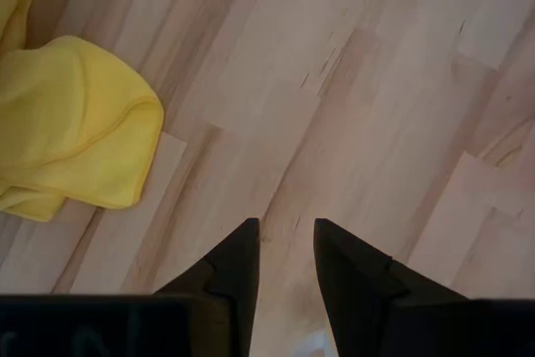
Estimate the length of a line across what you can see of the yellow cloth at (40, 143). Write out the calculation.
Actual span ≈ 16.3 cm
Endpoints: (17, 214), (75, 38)
Span in pixels = √((75 − 17)² + (214 − 38)²) = 185 px
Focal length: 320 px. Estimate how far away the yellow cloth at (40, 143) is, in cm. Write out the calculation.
Distance from the camera = focal length × actual span ÷ span in pixels = 320 × 16.3 ÷ 185 = 28.2 cm
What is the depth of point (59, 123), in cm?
27.5
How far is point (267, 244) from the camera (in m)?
0.296
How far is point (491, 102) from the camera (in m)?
0.291
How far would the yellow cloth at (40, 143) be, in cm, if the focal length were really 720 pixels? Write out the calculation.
Distance from the camera = focal length × actual span ÷ span in pixels = 720 × 16.3 ÷ 185 = 63.4 cm
